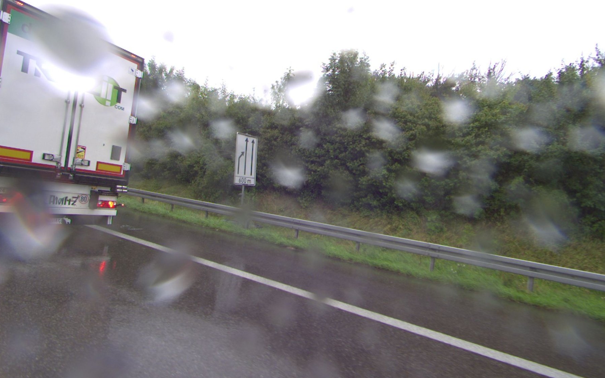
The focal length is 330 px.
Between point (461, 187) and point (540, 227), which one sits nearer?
point (540, 227)

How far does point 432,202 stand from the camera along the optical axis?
12152 millimetres

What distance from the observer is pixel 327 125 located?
15.2 meters

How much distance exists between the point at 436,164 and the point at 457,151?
796 mm

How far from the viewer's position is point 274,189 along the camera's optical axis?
55.7ft

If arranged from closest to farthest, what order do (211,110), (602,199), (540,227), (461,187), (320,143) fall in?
(602,199) < (540,227) < (461,187) < (320,143) < (211,110)

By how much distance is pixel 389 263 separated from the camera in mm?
8233

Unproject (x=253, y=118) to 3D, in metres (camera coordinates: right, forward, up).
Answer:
(-2.58, 17.57, 3.59)

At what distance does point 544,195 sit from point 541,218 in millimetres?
1153

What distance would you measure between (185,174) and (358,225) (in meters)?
10.9

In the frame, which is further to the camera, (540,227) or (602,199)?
(540,227)

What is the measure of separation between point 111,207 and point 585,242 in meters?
12.9

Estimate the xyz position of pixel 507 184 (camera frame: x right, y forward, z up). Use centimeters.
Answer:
(712, 1157, 16)

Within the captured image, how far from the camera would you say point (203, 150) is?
694 inches

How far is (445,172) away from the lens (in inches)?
466

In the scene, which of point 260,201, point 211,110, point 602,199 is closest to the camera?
point 602,199

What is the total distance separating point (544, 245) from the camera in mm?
10035

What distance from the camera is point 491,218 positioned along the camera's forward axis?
37.8 ft

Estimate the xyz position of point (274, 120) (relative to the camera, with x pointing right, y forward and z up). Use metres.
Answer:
(-1.40, 16.57, 3.28)

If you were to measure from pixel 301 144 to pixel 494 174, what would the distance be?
771 centimetres

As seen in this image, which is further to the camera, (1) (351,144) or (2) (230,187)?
(2) (230,187)

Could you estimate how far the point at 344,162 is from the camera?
13.6 metres

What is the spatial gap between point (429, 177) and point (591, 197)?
500 centimetres
